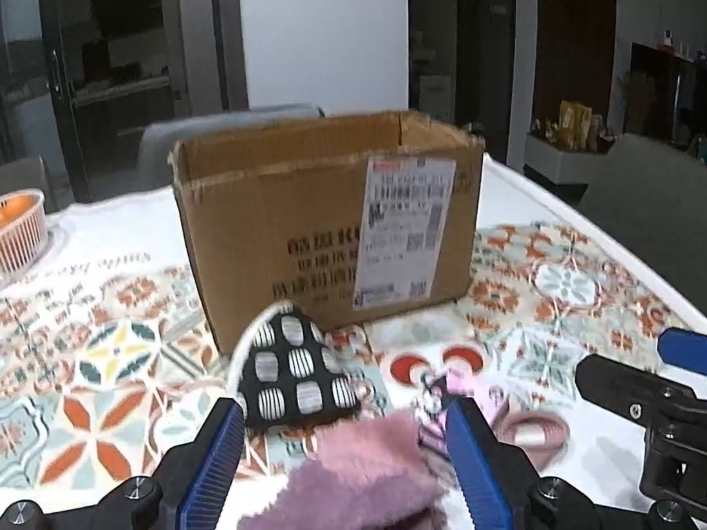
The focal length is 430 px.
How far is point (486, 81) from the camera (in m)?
2.803
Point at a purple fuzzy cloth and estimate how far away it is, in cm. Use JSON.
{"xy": [350, 526], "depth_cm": 17.6}
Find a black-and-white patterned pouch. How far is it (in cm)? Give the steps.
Location: (295, 374)
Edge pixels: (259, 315), (311, 429)
Size in pixels = √((311 − 259)² + (429 − 315)²) = 125 px
Real size ≈ 8.3 cm
Depth = focal length × real size / size in pixels = 430 × 8.3 / 125 = 28.6 cm
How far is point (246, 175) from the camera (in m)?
0.256
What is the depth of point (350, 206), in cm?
29.3
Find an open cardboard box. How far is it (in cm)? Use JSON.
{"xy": [330, 215], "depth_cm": 29.2}
